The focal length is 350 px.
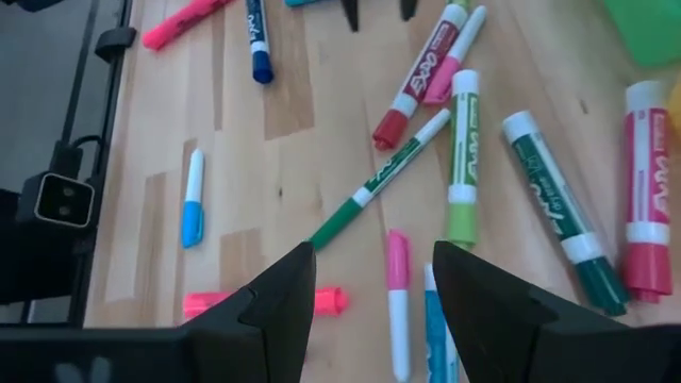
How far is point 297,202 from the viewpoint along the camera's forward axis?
0.260 m

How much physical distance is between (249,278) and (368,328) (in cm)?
9.5

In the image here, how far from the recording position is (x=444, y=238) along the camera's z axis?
21.5 centimetres

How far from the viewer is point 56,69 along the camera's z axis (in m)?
2.043

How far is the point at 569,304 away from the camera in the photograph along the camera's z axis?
0.065 m

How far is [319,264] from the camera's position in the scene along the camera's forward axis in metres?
0.238

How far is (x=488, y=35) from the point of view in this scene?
0.251 m

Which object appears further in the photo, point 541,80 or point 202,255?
point 202,255

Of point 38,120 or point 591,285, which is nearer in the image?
point 591,285

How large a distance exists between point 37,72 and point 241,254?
2681mm

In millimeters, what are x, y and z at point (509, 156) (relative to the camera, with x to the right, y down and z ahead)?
(106, -24, 218)

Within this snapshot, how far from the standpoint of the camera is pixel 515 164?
8.50 inches

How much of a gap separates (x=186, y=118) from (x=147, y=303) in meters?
0.169

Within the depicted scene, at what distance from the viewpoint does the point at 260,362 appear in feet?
0.188

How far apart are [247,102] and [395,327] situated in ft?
0.738

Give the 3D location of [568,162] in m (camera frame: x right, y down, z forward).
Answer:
(0.136, -0.019, 0.206)

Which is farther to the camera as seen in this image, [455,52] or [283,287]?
[455,52]

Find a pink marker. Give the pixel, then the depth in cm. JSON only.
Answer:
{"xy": [396, 287], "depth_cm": 20.7}
